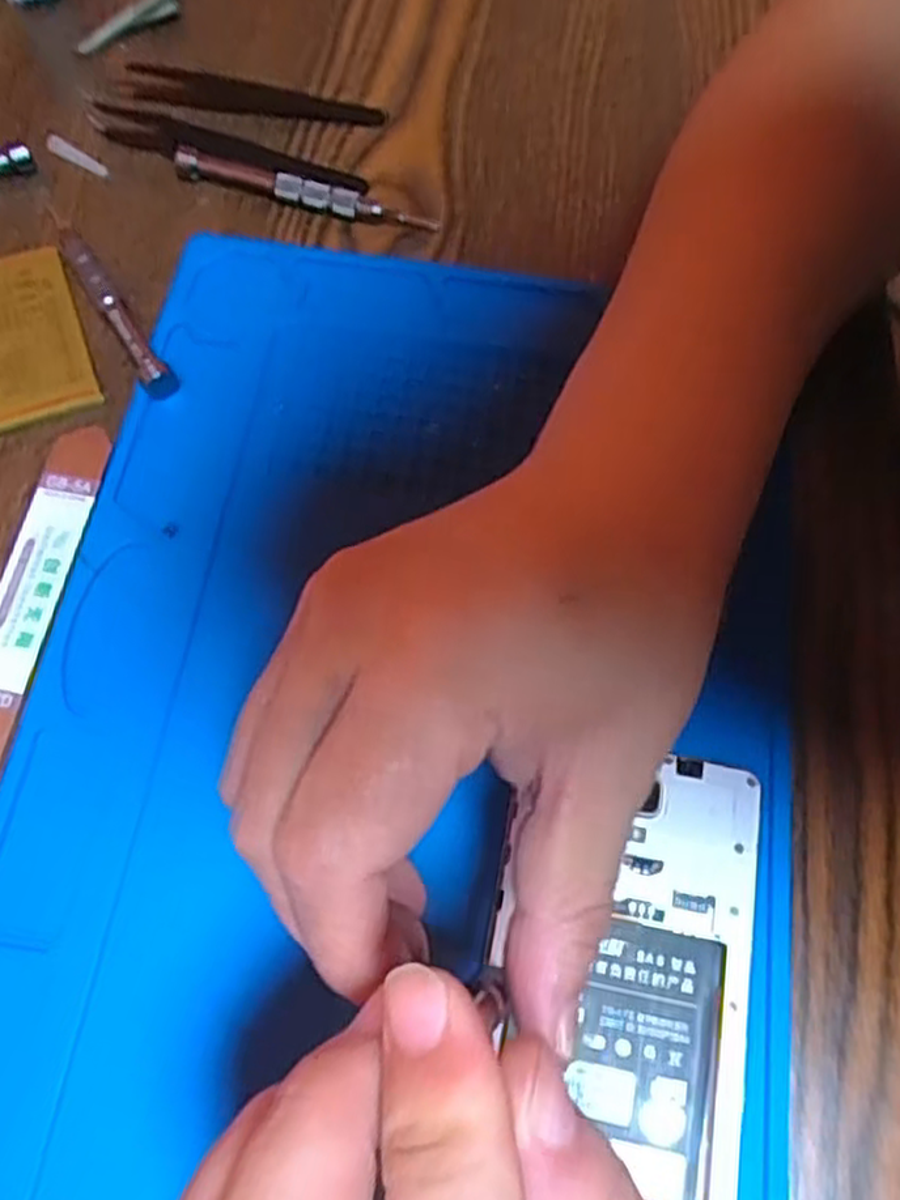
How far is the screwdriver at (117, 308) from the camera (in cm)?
31.7
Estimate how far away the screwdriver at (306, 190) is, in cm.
34.1
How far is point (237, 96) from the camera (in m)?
0.354
